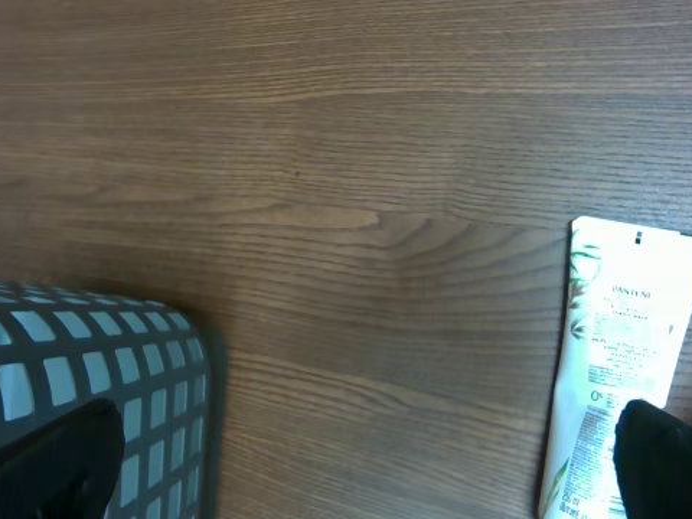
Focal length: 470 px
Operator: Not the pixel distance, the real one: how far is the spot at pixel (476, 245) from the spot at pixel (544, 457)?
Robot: 5.8 inches.
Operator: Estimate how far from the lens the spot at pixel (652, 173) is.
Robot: 11.1 inches.
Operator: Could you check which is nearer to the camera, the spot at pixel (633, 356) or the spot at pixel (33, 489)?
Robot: The spot at pixel (33, 489).
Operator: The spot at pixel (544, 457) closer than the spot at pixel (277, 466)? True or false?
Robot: True.
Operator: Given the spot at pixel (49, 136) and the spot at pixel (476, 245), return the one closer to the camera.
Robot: The spot at pixel (476, 245).
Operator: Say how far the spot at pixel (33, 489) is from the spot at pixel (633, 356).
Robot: 11.4 inches.
